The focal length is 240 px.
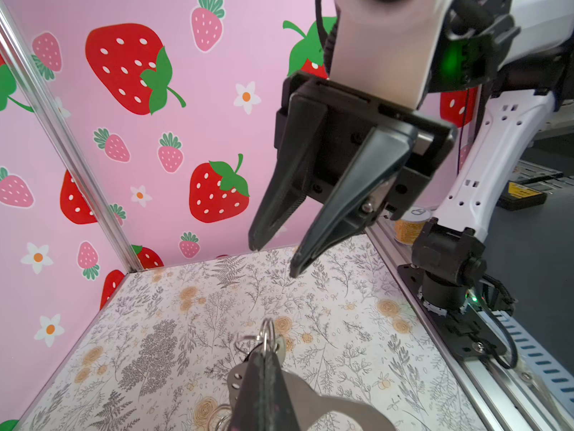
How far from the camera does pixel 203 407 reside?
355 millimetres

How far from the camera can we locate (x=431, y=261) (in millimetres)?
394

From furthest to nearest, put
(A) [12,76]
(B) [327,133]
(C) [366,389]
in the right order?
1. (A) [12,76]
2. (C) [366,389]
3. (B) [327,133]

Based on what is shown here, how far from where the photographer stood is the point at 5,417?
36.2 centimetres

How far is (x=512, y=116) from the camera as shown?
0.364 metres

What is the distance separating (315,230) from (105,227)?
0.778 metres

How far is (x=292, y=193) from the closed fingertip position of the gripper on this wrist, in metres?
0.095

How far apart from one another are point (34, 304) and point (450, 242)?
30.82 inches

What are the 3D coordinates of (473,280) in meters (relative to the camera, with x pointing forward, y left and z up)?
(0.368, -0.264, -0.088)

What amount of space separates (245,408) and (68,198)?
2.475ft

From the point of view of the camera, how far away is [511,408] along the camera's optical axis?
1.053 ft

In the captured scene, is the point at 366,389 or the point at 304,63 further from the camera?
the point at 304,63

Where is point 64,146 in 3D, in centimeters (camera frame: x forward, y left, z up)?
(56.1, 56.2, 16.3)

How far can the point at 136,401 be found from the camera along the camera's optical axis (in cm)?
37.2

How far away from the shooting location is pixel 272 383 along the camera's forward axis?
2.85 inches

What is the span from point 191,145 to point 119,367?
486 millimetres

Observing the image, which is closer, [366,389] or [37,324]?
[366,389]

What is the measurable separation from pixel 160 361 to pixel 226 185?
0.412 meters

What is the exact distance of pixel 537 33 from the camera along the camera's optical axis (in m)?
0.297

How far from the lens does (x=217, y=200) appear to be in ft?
2.203

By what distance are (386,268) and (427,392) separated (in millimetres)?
244

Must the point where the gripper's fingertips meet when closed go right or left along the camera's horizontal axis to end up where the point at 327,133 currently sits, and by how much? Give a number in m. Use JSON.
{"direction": "right", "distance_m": 0.033}

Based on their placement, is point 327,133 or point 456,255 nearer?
point 327,133

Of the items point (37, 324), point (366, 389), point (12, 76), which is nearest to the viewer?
point (366, 389)

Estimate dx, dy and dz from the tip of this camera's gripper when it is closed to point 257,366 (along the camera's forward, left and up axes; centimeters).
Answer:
(-1.1, 0.1, 0.7)

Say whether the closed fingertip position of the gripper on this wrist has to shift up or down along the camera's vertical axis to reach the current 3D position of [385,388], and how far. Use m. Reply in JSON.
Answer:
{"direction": "down", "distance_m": 0.179}

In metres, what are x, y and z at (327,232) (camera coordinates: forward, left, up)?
(0.115, -0.018, -0.008)
